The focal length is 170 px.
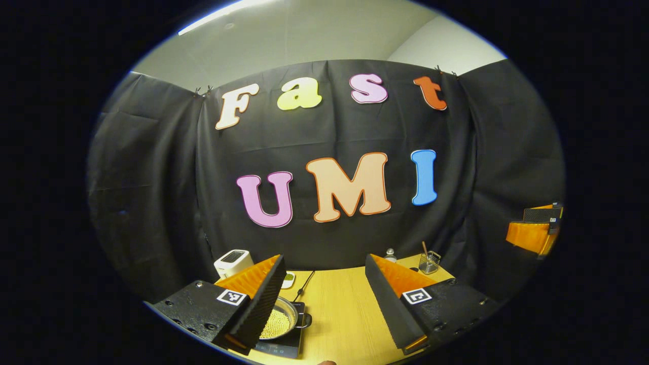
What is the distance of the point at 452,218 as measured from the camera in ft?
2.19

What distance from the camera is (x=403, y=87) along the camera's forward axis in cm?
62.4

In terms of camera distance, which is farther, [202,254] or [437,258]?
[202,254]

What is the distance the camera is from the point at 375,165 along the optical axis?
0.66m

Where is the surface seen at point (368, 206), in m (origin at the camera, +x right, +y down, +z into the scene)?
(0.185, 0.098, 0.666)

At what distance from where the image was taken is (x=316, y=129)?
66.8 cm

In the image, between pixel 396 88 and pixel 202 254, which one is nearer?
pixel 396 88

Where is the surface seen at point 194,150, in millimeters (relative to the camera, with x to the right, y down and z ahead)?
(-804, -249, 744)

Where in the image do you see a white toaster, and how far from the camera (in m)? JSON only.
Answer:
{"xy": [233, 262], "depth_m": 0.575}

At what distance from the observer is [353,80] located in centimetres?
64.4

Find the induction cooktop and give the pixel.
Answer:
(284, 344)

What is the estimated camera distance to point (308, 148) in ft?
2.21

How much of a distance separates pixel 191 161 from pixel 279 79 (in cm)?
74.7

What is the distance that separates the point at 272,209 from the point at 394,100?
843 mm

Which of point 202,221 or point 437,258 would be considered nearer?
point 437,258

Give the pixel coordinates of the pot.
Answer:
(279,319)

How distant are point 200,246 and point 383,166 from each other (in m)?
1.14

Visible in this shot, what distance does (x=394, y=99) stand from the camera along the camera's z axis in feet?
2.10

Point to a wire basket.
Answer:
(429, 262)

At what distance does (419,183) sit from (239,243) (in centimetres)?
97.8

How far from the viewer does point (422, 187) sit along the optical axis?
657mm
